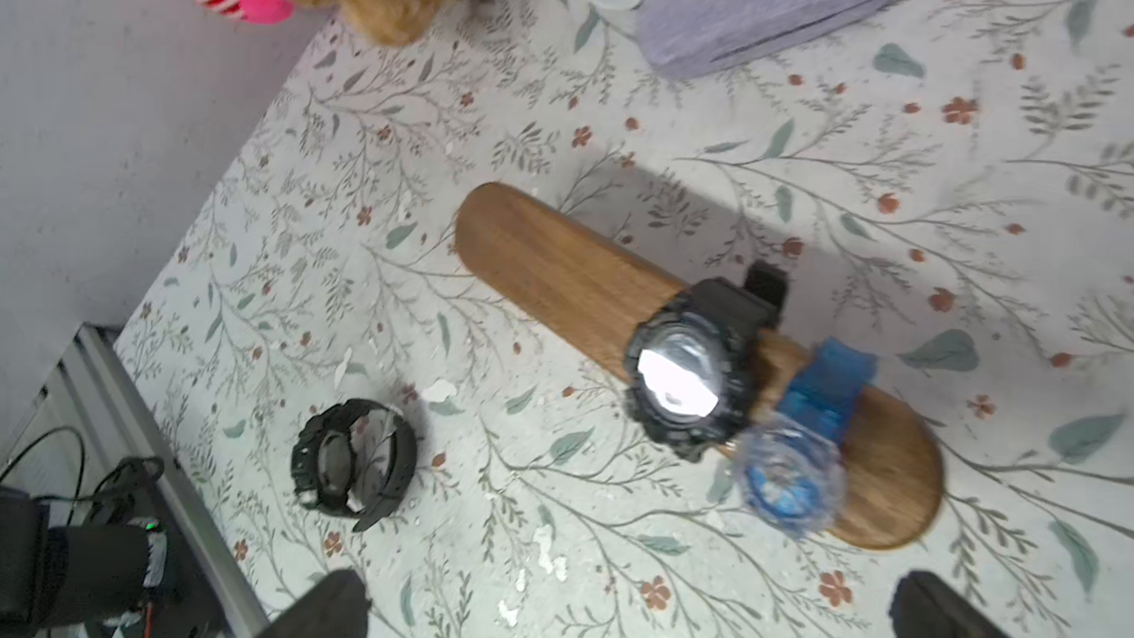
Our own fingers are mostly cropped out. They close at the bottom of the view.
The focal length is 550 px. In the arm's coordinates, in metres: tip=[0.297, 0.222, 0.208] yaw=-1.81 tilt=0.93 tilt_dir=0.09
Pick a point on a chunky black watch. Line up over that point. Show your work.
Chunky black watch: at (690, 351)
Going straight down, the gripper lands at: (798, 564)
Offset right in the picture ≈ -0.019 m
Offset up in the picture ≈ 0.072 m
Picture right, in the arm's axes = (cos(yaw), sin(yaw)) = (cos(-1.81), sin(-1.81)) = (-0.237, -0.972)
Picture up, in the arm's axes = (-sin(yaw), cos(yaw)) = (0.972, -0.237)
Move = offset right × picture right + offset up × picture up = -0.019 × (-0.237, -0.972) + 0.072 × (0.972, -0.237) = (0.074, 0.001) m
New position = tip + move = (0.297, 0.222) + (0.074, 0.001) = (0.371, 0.223) m
Distance to move = √(0.074² + 0.001²) = 0.074 m
Already lined up (within 0.02 m)? 0.074 ≥ 0.02, so no
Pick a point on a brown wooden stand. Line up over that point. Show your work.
Brown wooden stand: at (581, 286)
Going straight down, the gripper lands at: (798, 564)
Offset right in the picture ≈ -0.076 m
Offset up in the picture ≈ 0.112 m
Picture right, in the arm's axes = (cos(yaw), sin(yaw)) = (cos(-1.81), sin(-1.81)) = (-0.237, -0.972)
Picture up, in the arm's axes = (-sin(yaw), cos(yaw)) = (0.972, -0.237)
Move = offset right × picture right + offset up × picture up = -0.076 × (-0.237, -0.972) + 0.112 × (0.972, -0.237) = (0.127, 0.047) m
New position = tip + move = (0.297, 0.222) + (0.127, 0.047) = (0.424, 0.269) m
Distance to move = √(0.127² + 0.047²) = 0.135 m
Already lined up (within 0.02 m)? 0.135 ≥ 0.02, so no
